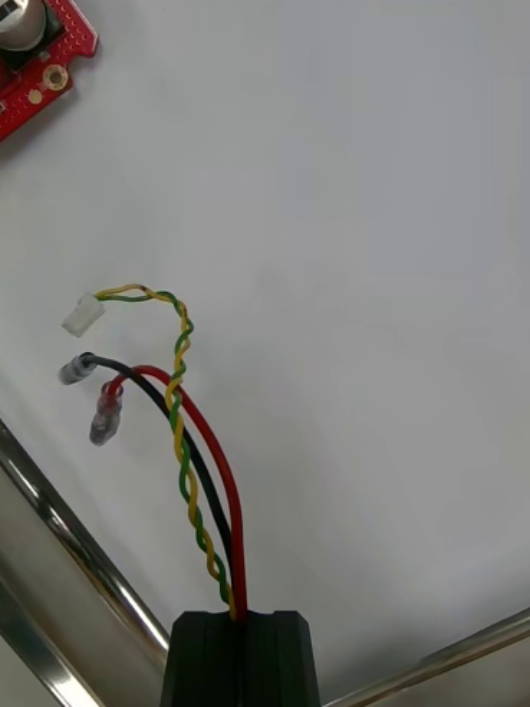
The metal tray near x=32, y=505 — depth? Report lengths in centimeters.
17.2 centimeters
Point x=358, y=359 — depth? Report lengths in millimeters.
166 millimeters
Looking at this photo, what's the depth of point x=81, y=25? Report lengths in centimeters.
13.7 centimeters
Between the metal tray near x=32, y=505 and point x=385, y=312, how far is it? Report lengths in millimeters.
122 millimeters
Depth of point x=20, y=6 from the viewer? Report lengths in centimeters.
12.0 centimeters
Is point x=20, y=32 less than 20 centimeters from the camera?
yep
